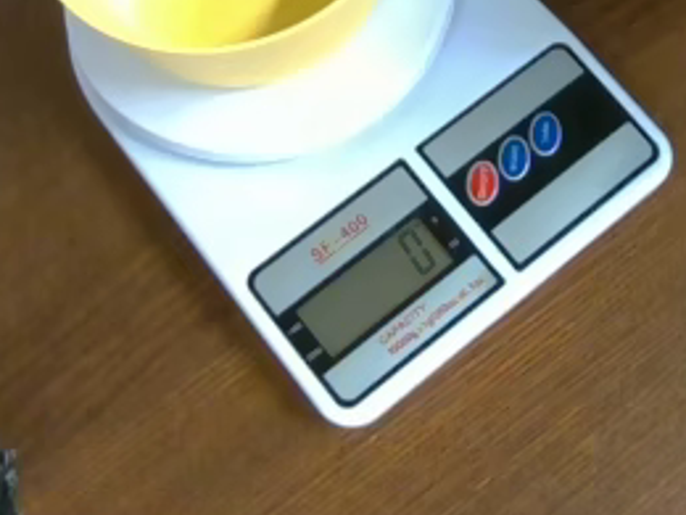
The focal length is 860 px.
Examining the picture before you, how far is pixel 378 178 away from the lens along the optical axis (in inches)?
11.65

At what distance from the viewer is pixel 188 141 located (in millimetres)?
297

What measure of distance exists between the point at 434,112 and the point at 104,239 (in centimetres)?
13.1

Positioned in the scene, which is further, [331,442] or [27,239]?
[27,239]

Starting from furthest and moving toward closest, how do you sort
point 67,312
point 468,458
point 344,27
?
1. point 67,312
2. point 468,458
3. point 344,27

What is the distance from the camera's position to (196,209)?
30.0 centimetres

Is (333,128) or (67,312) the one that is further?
(67,312)

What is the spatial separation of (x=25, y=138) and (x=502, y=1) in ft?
0.630

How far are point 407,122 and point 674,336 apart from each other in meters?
0.119

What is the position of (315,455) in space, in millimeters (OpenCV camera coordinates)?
(-8, 66, 294)

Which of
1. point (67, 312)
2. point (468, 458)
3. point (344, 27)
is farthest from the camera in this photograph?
point (67, 312)

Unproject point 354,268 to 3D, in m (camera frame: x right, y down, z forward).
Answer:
(0.005, 0.003, 0.290)

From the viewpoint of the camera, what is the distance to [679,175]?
30.4cm

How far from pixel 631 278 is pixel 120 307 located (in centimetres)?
18.3

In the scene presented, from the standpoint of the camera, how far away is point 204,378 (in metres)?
0.307

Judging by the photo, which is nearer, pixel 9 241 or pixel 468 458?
pixel 468 458

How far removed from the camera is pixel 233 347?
309 mm

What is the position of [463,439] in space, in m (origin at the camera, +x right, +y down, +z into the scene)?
(0.041, 0.061, 0.289)

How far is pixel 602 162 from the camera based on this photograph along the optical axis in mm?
292

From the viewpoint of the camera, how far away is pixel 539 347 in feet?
0.963

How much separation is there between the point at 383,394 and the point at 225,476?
6.1 cm

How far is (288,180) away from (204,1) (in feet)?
0.233

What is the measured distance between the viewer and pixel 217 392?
0.305 m
